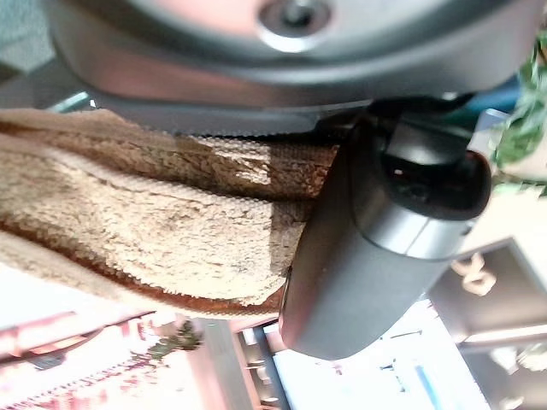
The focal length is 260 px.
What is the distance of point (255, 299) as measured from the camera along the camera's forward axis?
0.10 m

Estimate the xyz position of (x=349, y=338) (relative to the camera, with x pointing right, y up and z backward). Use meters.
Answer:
(0.020, -0.039, -0.082)

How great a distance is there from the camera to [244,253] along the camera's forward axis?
0.09 m

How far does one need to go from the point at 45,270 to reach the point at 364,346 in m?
0.11

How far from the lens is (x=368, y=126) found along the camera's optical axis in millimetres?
62

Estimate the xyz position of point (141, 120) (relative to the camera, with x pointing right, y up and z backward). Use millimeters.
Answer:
(-32, 21, -57)

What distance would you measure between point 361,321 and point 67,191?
10.6cm

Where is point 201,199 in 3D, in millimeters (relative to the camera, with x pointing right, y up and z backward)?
(-25, 5, -77)

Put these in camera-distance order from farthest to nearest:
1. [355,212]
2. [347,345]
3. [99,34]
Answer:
[347,345] → [355,212] → [99,34]

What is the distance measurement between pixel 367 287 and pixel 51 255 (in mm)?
106

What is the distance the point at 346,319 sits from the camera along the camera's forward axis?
77mm

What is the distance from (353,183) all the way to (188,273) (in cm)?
6.8

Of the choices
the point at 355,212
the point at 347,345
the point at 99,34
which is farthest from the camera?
the point at 347,345

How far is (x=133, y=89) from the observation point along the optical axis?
0.05 meters

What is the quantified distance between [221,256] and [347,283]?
0.04m

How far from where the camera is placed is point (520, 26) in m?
0.04

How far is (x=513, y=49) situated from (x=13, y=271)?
15.9 centimetres

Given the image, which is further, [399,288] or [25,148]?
[25,148]

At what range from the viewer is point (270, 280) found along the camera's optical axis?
0.312 ft

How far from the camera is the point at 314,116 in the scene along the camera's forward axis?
58 millimetres

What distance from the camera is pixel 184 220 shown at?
8.2 cm

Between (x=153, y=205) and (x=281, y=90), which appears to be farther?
(x=153, y=205)

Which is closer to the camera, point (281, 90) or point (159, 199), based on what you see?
point (281, 90)
